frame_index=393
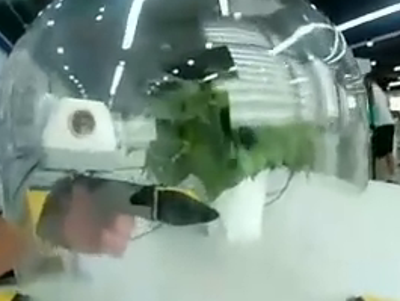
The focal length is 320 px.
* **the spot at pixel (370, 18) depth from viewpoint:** 390 centimetres
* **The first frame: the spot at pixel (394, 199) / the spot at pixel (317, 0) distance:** 372 centimetres
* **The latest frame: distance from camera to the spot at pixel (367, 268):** 41 centimetres
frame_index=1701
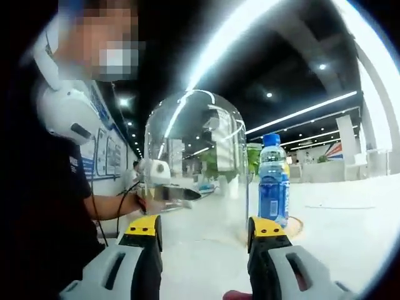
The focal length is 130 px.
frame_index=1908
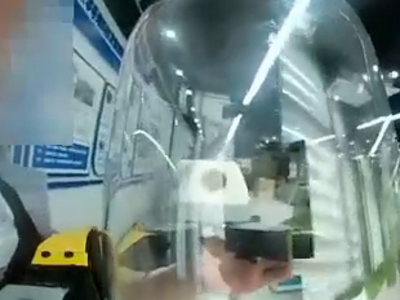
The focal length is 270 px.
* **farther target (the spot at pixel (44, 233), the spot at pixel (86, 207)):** the spot at pixel (86, 207)
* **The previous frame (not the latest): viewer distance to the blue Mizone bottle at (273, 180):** 23 centimetres
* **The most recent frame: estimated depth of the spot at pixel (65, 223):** 234 centimetres
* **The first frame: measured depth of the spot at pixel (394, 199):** 78 centimetres
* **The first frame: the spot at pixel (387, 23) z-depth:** 397 centimetres
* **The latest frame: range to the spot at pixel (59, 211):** 225 centimetres
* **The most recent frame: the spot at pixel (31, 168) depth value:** 148 centimetres
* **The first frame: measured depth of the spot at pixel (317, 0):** 368 centimetres
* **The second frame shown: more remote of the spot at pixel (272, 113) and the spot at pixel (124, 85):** the spot at pixel (272, 113)
